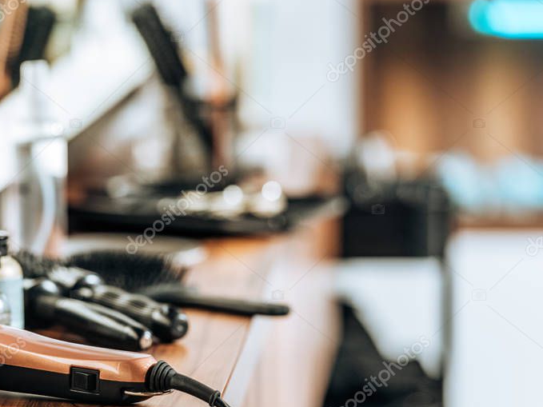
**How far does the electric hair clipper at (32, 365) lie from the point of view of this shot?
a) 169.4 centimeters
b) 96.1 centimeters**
b)

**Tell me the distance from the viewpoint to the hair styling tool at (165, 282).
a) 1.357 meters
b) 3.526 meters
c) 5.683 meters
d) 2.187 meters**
a)

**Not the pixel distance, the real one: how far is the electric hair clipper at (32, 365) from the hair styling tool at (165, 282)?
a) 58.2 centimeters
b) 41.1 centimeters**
b)

